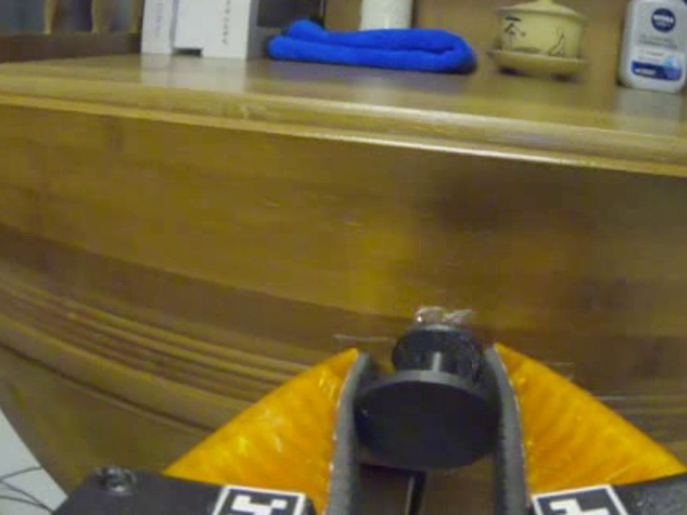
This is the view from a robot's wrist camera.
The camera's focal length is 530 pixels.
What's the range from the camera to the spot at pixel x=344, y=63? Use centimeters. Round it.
32 centimeters
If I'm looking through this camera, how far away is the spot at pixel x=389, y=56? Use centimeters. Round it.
31 centimeters
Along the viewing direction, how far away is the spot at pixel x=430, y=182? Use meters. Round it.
0.14 meters
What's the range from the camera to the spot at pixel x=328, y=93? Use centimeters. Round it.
16 centimeters
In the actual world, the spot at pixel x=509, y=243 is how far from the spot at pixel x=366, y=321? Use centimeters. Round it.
5 centimeters
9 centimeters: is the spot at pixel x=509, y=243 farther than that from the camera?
Yes
